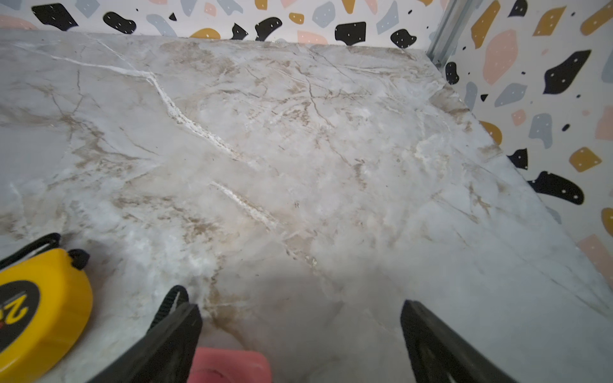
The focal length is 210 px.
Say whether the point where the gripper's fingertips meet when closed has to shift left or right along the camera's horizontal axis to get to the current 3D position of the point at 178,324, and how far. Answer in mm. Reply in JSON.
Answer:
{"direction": "left", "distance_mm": 47}

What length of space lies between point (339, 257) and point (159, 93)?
10.35 inches

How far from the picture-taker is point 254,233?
15.8 centimetres

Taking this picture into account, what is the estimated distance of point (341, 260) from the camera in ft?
0.493

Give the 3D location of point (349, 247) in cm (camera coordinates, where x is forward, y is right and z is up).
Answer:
(15.6, 3.5, -3.9)

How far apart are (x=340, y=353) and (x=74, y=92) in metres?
0.359

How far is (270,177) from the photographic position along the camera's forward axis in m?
0.189

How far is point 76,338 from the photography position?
110 mm

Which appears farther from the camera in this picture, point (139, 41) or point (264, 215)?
point (139, 41)

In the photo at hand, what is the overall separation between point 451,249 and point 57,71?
461 millimetres

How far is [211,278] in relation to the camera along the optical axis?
0.139 m

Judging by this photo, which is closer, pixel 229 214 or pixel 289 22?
pixel 229 214

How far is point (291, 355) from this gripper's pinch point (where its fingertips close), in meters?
0.043

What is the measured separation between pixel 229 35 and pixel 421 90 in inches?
12.84

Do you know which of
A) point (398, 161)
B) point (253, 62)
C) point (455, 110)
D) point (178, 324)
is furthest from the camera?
point (253, 62)

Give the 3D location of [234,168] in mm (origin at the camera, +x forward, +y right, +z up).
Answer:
(193, -60, 18)

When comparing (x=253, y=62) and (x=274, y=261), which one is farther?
(x=253, y=62)

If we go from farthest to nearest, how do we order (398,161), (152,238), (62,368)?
(398,161), (152,238), (62,368)

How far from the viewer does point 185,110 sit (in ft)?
0.770

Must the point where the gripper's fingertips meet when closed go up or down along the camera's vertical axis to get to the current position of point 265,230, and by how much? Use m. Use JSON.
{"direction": "up", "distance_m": 0.023}

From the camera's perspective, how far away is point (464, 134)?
0.239 metres

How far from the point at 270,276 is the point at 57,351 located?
10.5cm

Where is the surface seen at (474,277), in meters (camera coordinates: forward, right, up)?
(0.149, 0.120, -0.056)

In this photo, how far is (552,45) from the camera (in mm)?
244

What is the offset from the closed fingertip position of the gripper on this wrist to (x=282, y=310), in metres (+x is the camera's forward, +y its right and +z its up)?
(0.036, -0.012, -0.018)

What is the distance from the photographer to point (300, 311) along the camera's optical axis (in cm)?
13.1

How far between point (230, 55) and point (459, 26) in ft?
1.212
